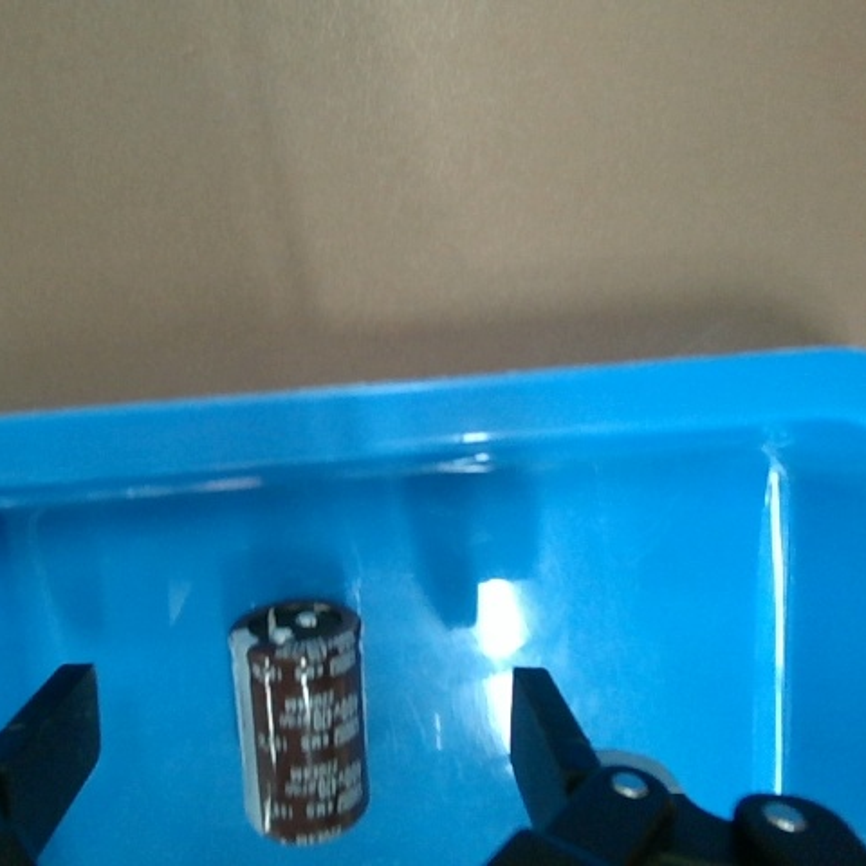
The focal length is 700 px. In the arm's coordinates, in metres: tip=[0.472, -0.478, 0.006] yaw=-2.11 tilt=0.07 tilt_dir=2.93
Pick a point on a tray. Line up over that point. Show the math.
Tray: at (686, 536)
Where the gripper would land: (304, 705)
Gap right in the image ≈ 0.096 m
Gap up in the image ≈ 0.034 m
Image right, in the arm's axes = (cos(yaw), sin(yaw)) = (cos(-2.11), sin(-2.11)) = (-0.513, -0.858)
Image up, in the arm's axes = (-sin(yaw), cos(yaw)) = (0.858, -0.513)
Move = gap right · image right + gap up · image up = 0.096 · (-0.513, -0.858) + 0.034 · (0.858, -0.513) = (-0.020, -0.100) m
Goal = tip + move = (0.472, -0.478) + (-0.020, -0.100) = (0.452, -0.578) m
Length of the move = √((-0.020)² + (-0.100)²) = 0.102 m
Lined up before moving (within 0.02 m)? 0.102 ≥ 0.02, so no
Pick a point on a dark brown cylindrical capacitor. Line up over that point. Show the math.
Dark brown cylindrical capacitor: at (293, 648)
Where the gripper would land: (304, 705)
Gap right in the image ≈ -0.002 m
Gap up in the image ≈ 0.020 m
Image right, in the arm's axes = (cos(yaw), sin(yaw)) = (cos(-2.11), sin(-2.11)) = (-0.513, -0.858)
Image up, in the arm's axes = (-sin(yaw), cos(yaw)) = (0.858, -0.513)
Move = gap right · image right + gap up · image up = -0.002 · (-0.513, -0.858) + 0.020 · (0.858, -0.513) = (0.018, -0.009) m
Goal = tip + move = (0.472, -0.478) + (0.018, -0.009) = (0.490, -0.487) m
Length of the move = √(0.018² + (-0.009)²) = 0.02012 m
Lined up before moving (within 0.02 m)? 0.02012 ≥ 0.02, so no
